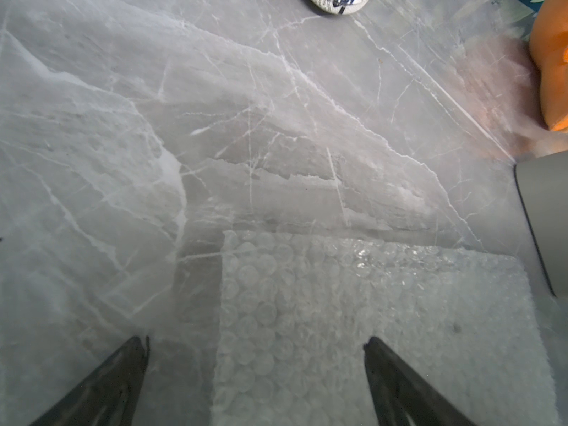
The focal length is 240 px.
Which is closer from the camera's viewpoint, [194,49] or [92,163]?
[92,163]

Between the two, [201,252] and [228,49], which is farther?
[228,49]

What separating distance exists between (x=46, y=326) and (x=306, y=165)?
13.3cm

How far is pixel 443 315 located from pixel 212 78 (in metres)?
0.191

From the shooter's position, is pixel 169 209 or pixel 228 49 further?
pixel 228 49

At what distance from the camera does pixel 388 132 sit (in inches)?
6.98

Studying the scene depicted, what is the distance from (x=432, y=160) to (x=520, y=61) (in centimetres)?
22.6

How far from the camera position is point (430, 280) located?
0.161 m

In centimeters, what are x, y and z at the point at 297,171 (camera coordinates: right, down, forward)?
(0.7, -2.2, 13.7)

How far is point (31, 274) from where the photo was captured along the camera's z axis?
7.9cm

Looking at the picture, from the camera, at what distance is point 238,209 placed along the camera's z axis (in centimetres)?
11.7

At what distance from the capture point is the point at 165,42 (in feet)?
0.395

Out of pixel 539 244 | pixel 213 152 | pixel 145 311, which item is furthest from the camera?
pixel 539 244

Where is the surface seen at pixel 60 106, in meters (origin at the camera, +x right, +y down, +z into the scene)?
(-0.097, -0.043, 0.094)

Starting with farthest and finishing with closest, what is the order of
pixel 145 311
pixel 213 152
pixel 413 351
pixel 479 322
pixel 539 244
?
pixel 539 244
pixel 479 322
pixel 413 351
pixel 213 152
pixel 145 311

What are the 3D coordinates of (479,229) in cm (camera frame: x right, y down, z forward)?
(14.6, 1.1, 19.5)

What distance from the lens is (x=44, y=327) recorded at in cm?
7.8

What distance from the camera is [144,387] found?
0.087 m

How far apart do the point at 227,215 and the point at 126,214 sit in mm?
43

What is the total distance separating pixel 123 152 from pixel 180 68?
2.09 inches

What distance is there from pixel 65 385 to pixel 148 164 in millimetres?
84

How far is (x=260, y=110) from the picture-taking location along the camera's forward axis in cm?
13.6

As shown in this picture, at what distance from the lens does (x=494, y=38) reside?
28.4cm
